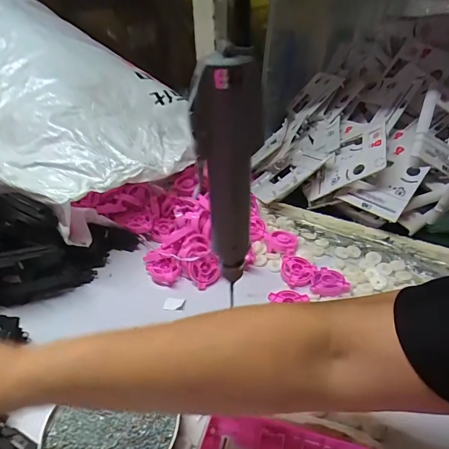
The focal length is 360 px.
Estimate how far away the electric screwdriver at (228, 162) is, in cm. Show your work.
Edge pixels: (219, 52), (231, 288)
Real size parallel to the image plane ~ 18.4 cm
Size in the image = sqrt((231 - 219)**2 + (288 - 52)**2) = 236 px
Depth = focal length * real size / size in the image = 360 * 18.4 / 236 = 28.1 cm
